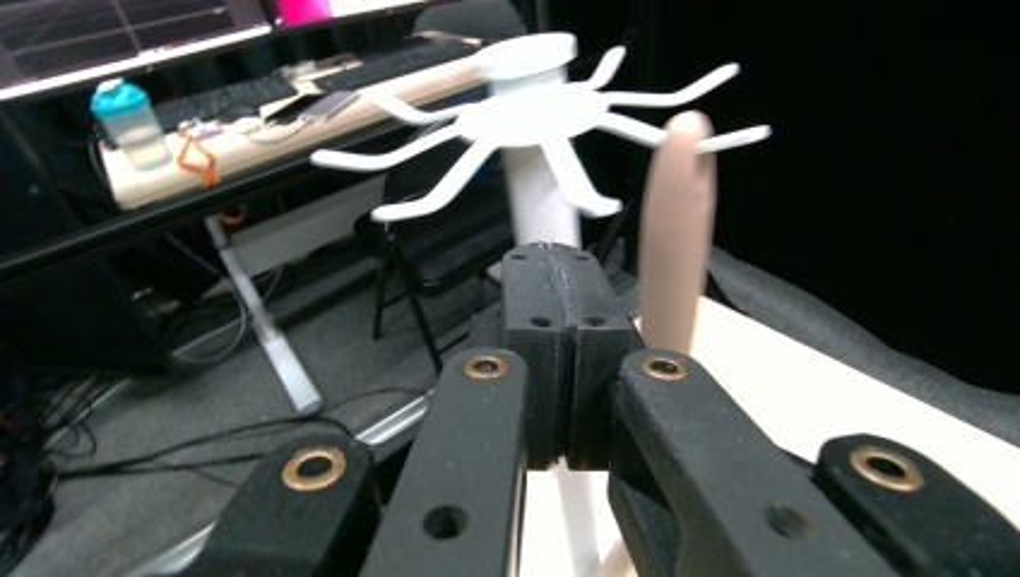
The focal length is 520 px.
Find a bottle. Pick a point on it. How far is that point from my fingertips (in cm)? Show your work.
Where the fingertips would meet: pixel (557, 318), depth ≈ 11.2 cm
Bottle: pixel (126, 121), depth ≈ 97.5 cm
Ahead = object depth - fingertip depth = 97.5 - 11.2 = 86.3 cm
Right of the fingertips ≈ -73.0 cm
Down from the fingertips ≈ -32.1 cm
Total distance = √(ahead² + right² + down²) = √(86.3² + (-73.0)² + (-32.1)²) = 117.5 cm
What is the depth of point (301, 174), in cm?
94.6
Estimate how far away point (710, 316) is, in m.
0.672
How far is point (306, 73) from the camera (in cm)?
142.2
